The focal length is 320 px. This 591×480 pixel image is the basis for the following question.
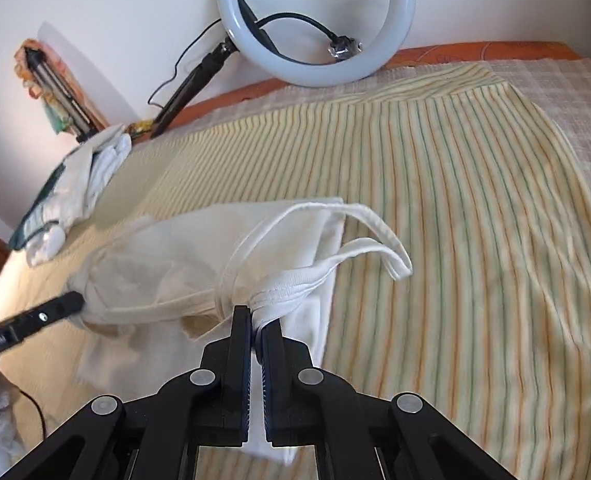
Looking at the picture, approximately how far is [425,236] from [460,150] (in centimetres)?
8.3

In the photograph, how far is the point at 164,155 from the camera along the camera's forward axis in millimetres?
413

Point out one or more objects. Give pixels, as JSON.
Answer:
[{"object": "white ribbed straps", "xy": [363, 247]}]

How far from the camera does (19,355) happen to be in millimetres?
256

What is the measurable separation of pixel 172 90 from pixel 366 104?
0.374 metres

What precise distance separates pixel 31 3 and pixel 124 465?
0.735 metres

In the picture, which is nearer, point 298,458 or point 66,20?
point 298,458

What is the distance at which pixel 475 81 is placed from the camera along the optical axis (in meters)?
0.258

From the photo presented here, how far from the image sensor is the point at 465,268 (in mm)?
164

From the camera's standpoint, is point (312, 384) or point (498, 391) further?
point (498, 391)

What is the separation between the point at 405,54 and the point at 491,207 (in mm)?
298

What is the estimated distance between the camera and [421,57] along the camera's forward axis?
34.5 cm

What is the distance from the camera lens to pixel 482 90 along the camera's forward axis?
245mm

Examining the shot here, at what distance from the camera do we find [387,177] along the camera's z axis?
0.223 m

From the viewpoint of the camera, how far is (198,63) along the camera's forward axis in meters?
0.446

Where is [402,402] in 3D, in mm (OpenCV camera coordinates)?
(30, 44, 76)

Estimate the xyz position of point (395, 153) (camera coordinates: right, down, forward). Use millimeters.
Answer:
(79, -66, 234)

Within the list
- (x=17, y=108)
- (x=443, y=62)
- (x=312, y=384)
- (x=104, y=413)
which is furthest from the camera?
(x=17, y=108)
